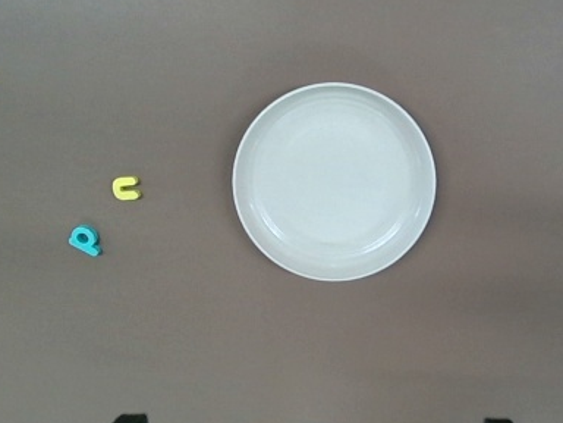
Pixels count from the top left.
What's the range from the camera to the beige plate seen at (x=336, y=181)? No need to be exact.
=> 57 cm.
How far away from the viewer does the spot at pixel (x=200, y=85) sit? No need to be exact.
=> That's 57 cm.
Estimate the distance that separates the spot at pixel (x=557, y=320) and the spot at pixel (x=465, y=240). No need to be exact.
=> 14 cm or so.
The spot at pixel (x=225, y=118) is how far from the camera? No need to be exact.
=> 57 cm or so.
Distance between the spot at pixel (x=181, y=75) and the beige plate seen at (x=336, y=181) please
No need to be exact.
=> ~18 cm
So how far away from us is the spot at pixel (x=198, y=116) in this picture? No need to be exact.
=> 58 cm, roughly.
